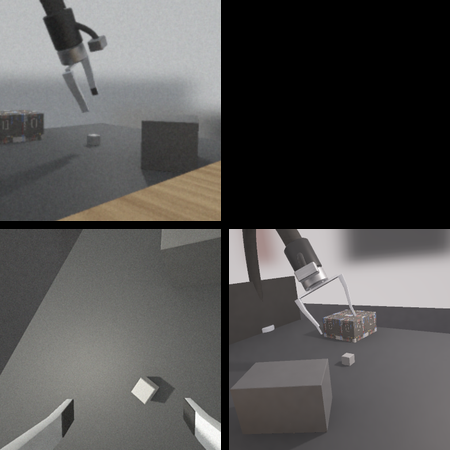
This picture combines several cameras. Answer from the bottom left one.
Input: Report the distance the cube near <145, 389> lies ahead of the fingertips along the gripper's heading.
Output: 8.2 centimeters
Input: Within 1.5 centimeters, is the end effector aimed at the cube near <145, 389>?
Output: no
